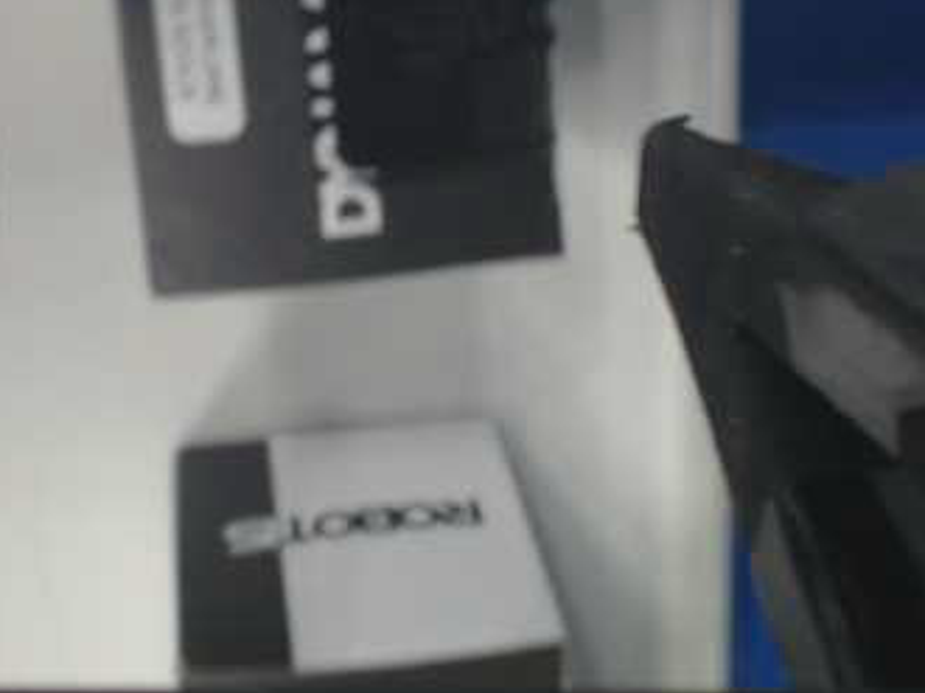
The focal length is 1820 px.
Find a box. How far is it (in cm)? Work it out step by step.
Location: (368, 559)
Edges: (180, 555), (539, 555)
Size in pixels = 539 - 180 = 359 px
Physical size ≈ 4.8 cm
Distance = focal length × physical size / size in pixels = 1820 × 4.8 / 359 = 24.3 cm
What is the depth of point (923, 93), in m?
0.26
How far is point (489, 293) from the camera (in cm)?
26.1
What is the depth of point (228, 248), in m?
0.20
